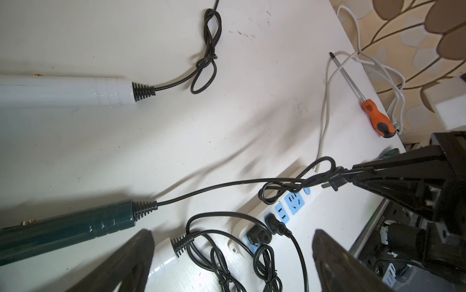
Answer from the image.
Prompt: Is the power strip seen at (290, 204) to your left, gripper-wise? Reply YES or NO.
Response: NO

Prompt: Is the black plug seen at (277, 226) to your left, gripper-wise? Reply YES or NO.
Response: NO

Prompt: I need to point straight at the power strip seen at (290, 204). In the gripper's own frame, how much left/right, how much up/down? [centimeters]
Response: 10.1 centimeters right, then 12.3 centimeters down

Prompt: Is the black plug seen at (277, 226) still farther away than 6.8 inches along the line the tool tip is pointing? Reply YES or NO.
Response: NO

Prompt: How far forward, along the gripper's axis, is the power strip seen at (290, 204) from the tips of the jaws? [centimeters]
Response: 14.5 centimeters

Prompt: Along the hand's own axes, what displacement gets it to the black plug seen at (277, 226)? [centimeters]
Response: 6.7 centimeters right, then 12.0 centimeters down, then 10.1 centimeters forward

